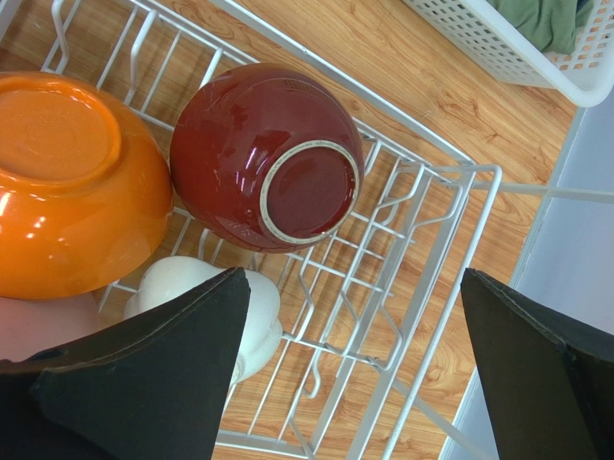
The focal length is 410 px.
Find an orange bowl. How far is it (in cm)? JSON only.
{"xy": [49, 182], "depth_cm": 16.6}
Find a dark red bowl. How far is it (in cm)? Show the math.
Position in the image: (260, 154)
Edges: (191, 99), (344, 220)
Apparent size = √((344 − 191)² + (220 − 99)²) = 195 px
Physical size ≈ 10.5 cm
Distance = focal length × physical size / apparent size = 410 × 10.5 / 195 = 22.1 cm
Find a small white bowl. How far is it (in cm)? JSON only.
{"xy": [169, 282], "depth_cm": 22.6}
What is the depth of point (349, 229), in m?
0.378
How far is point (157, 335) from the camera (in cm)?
8.5
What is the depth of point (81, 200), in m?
0.179
